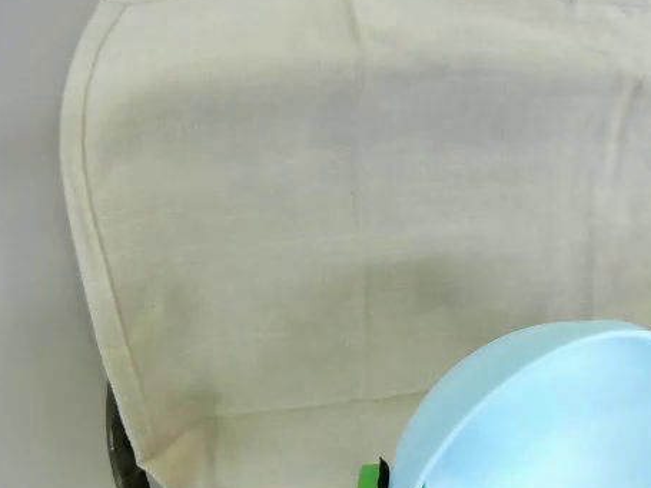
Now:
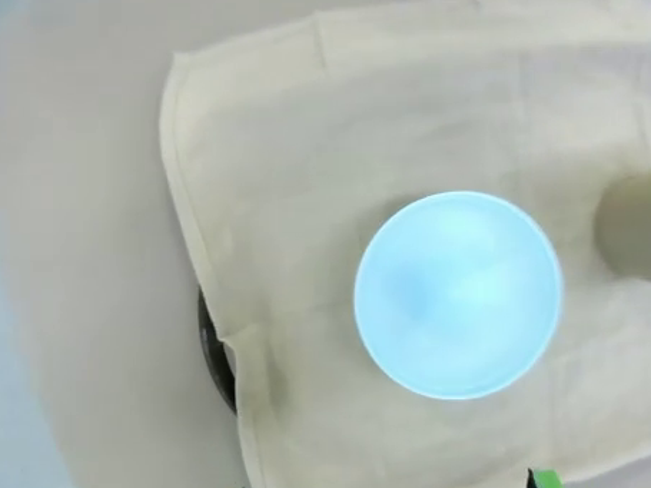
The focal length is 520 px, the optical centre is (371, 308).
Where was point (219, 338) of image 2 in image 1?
[139, 464]
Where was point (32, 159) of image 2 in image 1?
out of view
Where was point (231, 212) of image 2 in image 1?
[166, 261]
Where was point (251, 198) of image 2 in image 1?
[200, 240]
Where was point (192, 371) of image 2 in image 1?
[97, 479]
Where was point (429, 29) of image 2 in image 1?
[507, 14]
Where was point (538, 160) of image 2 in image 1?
[619, 230]
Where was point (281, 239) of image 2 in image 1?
[242, 310]
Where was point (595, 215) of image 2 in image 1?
out of view
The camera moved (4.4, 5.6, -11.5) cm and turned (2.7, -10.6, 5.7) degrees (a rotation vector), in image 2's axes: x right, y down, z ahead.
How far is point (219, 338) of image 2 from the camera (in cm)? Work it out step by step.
Same point in image 1: (139, 464)
Lens distortion: too large to triangulate
Depth by eye ≈ 30.0 cm
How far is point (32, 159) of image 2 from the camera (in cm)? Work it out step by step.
Same point in image 1: out of view, so can't triangulate
Depth by eye ≈ 30.1 cm
